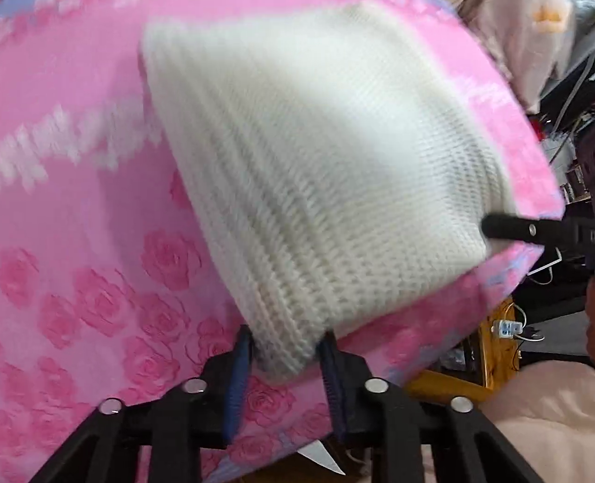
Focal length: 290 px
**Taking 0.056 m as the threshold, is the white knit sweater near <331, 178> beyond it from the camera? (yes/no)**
yes

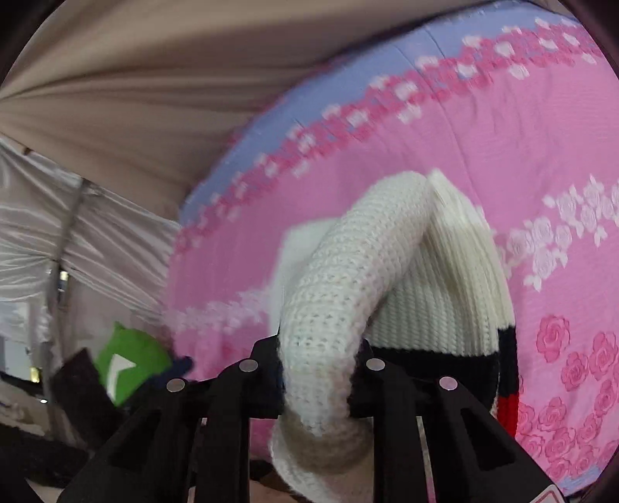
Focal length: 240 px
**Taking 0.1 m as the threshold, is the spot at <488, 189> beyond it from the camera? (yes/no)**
yes

